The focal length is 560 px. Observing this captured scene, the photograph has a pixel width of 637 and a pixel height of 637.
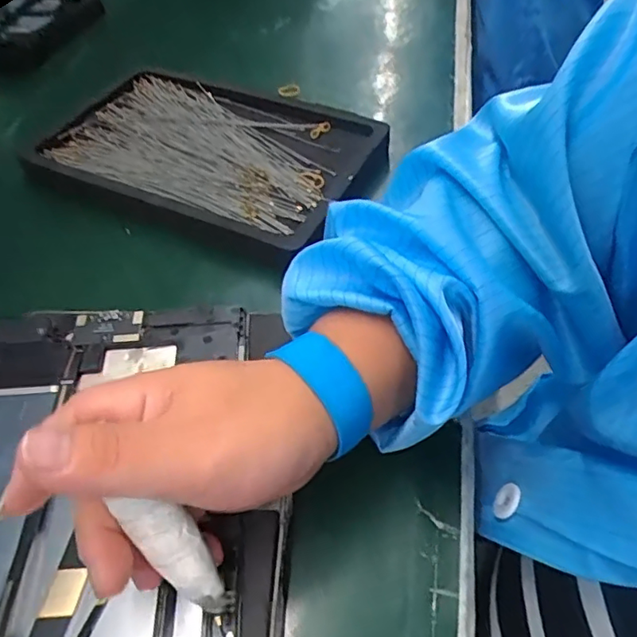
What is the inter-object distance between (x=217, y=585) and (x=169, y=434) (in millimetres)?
63

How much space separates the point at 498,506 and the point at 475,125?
0.671 ft

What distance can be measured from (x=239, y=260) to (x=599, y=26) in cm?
22.7

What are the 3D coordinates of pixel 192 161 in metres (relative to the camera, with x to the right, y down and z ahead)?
(-0.092, -0.115, 0.408)

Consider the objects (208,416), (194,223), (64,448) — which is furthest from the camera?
(194,223)

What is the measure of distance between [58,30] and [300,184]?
0.387m

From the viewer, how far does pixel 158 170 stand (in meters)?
0.405

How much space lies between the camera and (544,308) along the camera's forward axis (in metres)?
0.270

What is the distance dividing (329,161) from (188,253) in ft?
0.416

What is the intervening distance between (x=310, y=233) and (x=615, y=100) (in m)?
0.187

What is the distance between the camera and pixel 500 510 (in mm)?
301

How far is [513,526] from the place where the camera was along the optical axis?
0.946ft

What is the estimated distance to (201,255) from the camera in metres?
0.370

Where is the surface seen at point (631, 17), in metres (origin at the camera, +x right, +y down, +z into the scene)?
(0.123, -0.119, 0.219)

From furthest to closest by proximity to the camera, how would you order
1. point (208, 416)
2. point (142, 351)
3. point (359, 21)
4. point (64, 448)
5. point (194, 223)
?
point (359, 21) → point (194, 223) → point (142, 351) → point (208, 416) → point (64, 448)

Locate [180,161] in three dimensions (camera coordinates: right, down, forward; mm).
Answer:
(-101, -116, 411)

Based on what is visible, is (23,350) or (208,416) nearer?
(208,416)

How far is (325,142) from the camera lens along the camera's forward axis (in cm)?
43.1

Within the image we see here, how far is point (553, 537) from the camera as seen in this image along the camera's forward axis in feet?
0.843

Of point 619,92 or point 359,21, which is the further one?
point 359,21

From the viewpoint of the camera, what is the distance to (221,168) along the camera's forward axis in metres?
0.403

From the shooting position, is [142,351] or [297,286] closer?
[297,286]

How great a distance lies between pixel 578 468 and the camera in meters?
0.257
